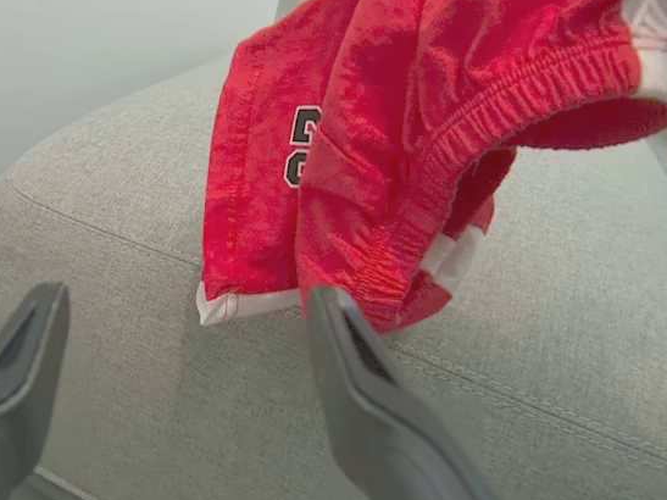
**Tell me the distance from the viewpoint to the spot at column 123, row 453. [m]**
Approximately 0.377 meters.

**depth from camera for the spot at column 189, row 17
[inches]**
The depth is 42.5 inches.

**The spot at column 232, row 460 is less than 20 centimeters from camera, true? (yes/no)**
No.

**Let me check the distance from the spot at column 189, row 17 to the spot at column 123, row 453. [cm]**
Just about 91.3 centimeters.

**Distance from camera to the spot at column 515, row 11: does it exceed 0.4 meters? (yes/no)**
No.

